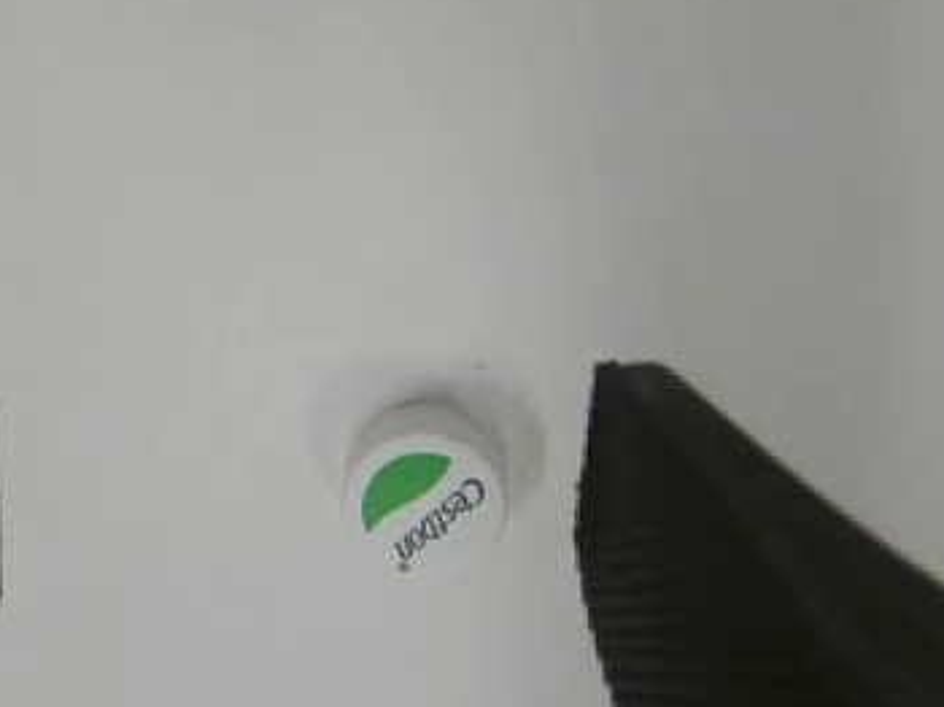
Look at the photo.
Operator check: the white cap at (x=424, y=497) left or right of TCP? Right.
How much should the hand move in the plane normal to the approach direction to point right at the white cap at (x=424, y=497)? 2.8 centimetres to the right, 8.6 centimetres down.
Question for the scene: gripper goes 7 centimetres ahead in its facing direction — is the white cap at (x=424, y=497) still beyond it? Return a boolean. True
